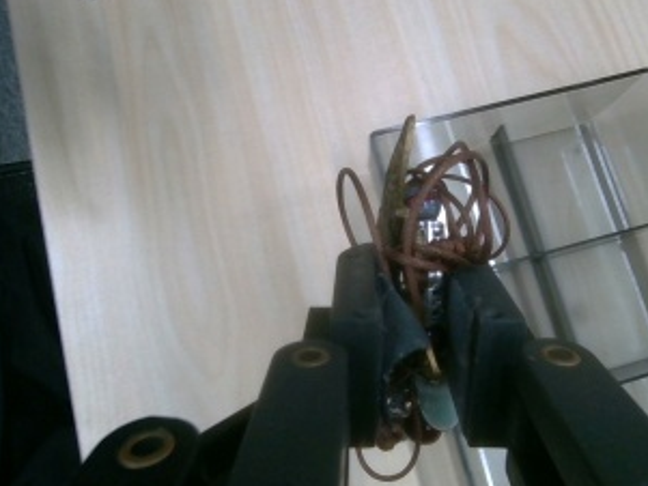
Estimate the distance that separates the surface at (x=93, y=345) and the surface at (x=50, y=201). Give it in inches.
around 2.9 inches

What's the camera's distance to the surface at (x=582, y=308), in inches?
around 8.2 inches

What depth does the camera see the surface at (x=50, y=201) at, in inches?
around 9.2 inches

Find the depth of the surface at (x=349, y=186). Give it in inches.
around 8.9 inches

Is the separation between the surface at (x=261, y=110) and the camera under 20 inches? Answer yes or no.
yes

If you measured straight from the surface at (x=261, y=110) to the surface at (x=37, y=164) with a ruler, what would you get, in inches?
around 4.4 inches

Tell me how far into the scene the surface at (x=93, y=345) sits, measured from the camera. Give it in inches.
around 8.7 inches

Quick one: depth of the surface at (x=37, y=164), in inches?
around 9.4 inches

